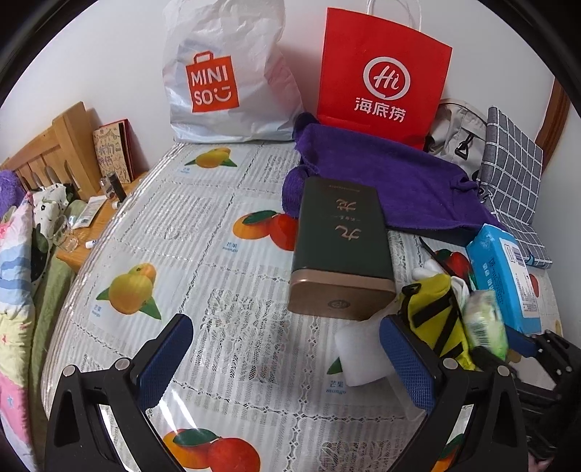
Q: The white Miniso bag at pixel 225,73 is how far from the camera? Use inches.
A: 9.1 in
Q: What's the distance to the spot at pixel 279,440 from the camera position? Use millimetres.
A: 128 mm
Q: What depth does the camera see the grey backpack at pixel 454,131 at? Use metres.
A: 0.313 m
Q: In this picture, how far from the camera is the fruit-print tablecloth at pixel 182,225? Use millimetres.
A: 248 mm
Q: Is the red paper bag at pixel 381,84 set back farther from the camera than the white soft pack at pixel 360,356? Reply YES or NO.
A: YES
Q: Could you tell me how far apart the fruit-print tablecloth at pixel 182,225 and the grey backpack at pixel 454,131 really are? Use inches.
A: 20.7 in
